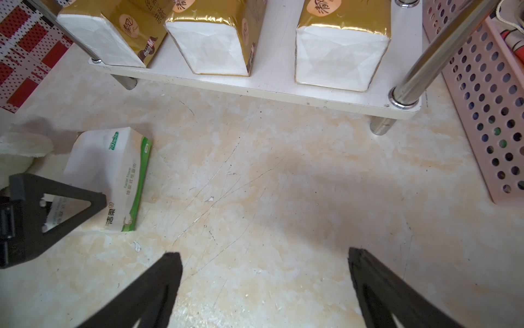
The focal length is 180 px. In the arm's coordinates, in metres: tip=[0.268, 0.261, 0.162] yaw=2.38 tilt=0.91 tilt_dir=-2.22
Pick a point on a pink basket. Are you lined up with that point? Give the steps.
Pink basket: at (472, 74)
Going straight down, the gripper lands at: (281, 258)
Error right in the picture: about 0.259 m
Error up in the picture: about 0.204 m
Picture right, in the arm's axes = (cos(yaw), sin(yaw)) = (cos(2.38), sin(2.38)) = (-0.724, 0.690)
Picture up, in the arm's axes = (-sin(yaw), cos(yaw)) = (-0.690, -0.724)
Move = error right * picture right + error up * picture up = 0.259 * (-0.724, 0.690) + 0.204 * (-0.690, -0.724) = (-0.328, 0.031) m
Goal = tip + move = (0.268, 0.261) + (-0.328, 0.031) = (-0.060, 0.292) m
Distance to move = sqrt((-0.328)^2 + 0.031^2) = 0.329 m
Lined up (within 0.02 m)? 0.329 >= 0.02, so no
